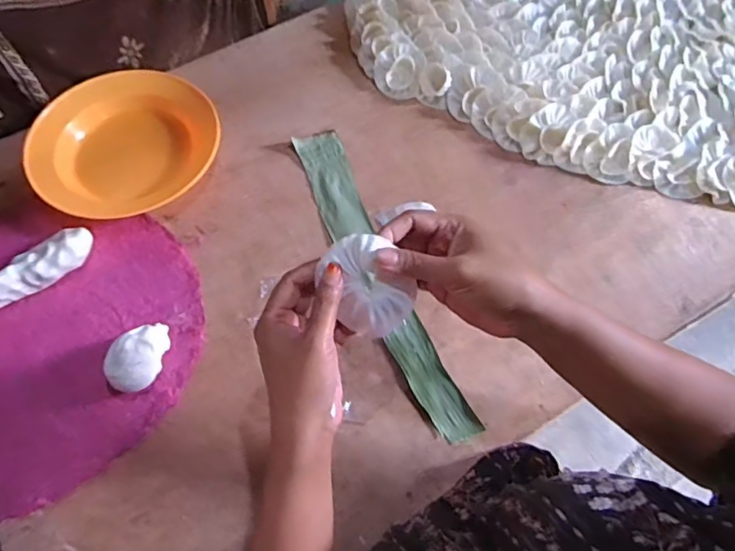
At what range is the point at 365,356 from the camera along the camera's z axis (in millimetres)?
588

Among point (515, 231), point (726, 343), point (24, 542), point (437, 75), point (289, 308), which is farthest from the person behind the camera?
point (726, 343)

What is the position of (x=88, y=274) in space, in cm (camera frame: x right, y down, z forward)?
(-31.1, -0.1, 62.5)

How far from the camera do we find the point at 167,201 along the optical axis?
673 millimetres

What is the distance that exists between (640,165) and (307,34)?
48.6 cm

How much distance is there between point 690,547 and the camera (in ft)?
0.901

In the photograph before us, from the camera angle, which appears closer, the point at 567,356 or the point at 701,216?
the point at 567,356

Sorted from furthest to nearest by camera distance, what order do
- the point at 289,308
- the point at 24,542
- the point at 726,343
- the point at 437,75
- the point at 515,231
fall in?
the point at 726,343 > the point at 437,75 > the point at 515,231 > the point at 24,542 > the point at 289,308

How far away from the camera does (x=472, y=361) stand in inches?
23.09

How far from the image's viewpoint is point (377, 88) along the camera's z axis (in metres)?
0.744

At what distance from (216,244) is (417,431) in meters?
0.310

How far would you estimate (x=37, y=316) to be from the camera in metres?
0.609

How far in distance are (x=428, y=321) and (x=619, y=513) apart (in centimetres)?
31.6

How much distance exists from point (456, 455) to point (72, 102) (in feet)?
2.004

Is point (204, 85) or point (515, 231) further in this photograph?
point (204, 85)

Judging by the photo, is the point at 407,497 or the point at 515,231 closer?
the point at 407,497

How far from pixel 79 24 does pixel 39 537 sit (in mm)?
565

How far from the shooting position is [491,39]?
72.8 centimetres

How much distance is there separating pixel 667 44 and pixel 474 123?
0.290m

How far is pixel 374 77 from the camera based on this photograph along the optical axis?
2.445ft

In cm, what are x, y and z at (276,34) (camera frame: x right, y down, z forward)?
(-12.9, -34.4, 79.0)

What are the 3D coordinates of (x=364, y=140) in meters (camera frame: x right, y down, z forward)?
(-0.003, -0.174, 0.707)

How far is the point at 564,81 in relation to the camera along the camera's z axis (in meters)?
0.697
